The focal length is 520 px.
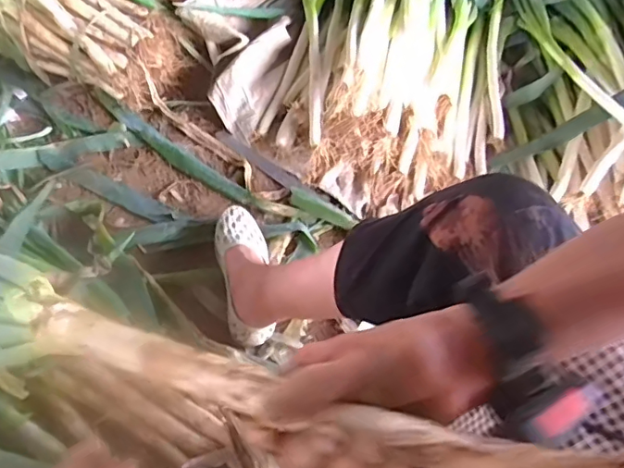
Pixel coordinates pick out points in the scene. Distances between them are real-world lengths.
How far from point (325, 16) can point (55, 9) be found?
584mm

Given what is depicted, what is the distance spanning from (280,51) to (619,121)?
67.3 cm

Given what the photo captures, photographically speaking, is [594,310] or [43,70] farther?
[43,70]

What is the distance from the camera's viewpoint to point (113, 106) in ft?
3.468

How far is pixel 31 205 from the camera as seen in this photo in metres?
0.869

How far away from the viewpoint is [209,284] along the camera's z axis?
2.853 ft

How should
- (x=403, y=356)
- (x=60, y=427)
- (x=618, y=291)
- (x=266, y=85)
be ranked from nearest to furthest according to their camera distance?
(x=403, y=356)
(x=618, y=291)
(x=60, y=427)
(x=266, y=85)

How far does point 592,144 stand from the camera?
1017mm

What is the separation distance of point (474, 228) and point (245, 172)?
1.892 ft

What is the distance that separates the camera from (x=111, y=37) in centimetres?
97.8

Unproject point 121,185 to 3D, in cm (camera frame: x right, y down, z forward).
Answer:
(-36.6, -9.5, 96.5)

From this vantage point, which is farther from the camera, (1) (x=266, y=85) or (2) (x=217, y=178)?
(1) (x=266, y=85)

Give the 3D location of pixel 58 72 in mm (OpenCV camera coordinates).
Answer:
(-531, -340, 1032)

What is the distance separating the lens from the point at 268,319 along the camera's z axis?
76.3 cm

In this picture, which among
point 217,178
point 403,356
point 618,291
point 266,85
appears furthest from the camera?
point 266,85

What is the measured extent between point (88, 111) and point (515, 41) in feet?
3.103

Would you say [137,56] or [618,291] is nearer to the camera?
[618,291]

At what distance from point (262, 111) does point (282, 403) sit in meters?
0.859

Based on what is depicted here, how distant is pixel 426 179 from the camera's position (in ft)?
3.285

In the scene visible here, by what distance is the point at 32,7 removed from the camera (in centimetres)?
95.2

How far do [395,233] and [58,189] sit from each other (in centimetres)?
67.6

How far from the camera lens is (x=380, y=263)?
0.600 meters

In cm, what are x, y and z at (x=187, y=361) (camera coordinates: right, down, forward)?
(-7.9, 7.9, 32.6)
